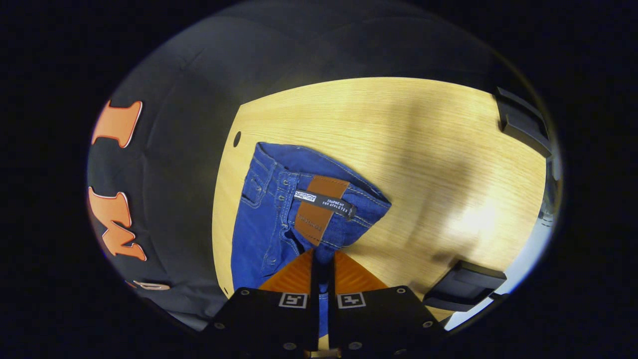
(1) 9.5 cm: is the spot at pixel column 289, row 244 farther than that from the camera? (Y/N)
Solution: Y.
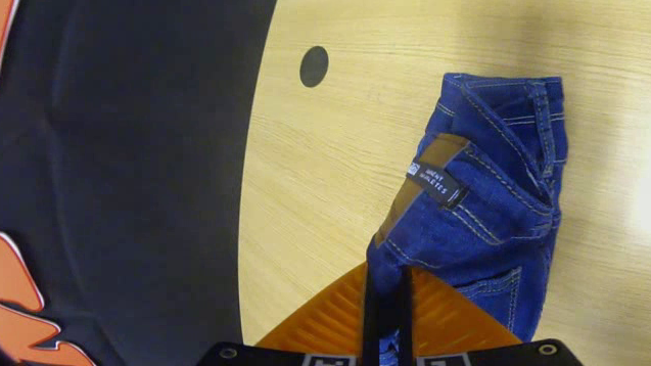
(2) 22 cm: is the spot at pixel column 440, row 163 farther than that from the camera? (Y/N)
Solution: N.
